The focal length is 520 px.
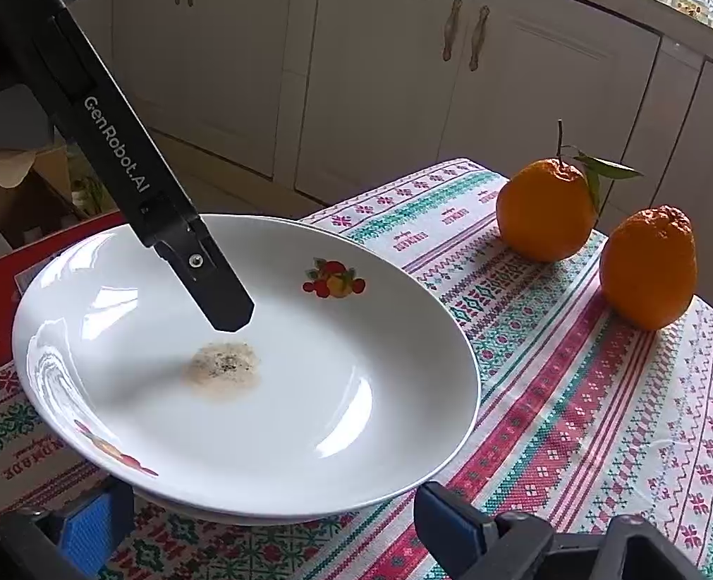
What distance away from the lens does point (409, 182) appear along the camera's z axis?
472 mm

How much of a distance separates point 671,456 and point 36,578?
1.080 feet

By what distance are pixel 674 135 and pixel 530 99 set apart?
0.294 meters

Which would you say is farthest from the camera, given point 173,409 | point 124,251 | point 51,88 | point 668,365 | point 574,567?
point 668,365

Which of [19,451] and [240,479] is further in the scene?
[19,451]

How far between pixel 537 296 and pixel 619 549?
1.016 ft

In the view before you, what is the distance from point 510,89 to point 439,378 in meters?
0.943

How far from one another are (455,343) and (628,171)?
9.59 inches

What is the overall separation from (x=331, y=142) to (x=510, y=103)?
47.1 cm

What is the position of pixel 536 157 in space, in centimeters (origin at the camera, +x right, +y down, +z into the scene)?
(37.0, -27.4, 100.8)

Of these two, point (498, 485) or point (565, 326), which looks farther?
point (565, 326)

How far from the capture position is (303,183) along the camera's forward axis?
138.9 centimetres

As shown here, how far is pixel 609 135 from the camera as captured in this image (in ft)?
2.955

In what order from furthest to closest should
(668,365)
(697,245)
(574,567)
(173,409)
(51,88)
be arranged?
(697,245) → (668,365) → (173,409) → (51,88) → (574,567)

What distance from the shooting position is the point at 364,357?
0.722 ft

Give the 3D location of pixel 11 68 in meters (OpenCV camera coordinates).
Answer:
(-0.123, -0.089, 0.153)

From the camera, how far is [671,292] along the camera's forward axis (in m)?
0.337

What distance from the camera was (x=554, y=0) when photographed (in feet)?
2.746

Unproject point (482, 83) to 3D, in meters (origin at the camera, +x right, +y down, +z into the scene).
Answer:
(0.266, -0.425, 1.004)

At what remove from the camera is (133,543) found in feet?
0.559

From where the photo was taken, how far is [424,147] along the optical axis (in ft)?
3.760

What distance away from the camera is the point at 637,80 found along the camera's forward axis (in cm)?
82.0

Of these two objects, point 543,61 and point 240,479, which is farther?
point 543,61
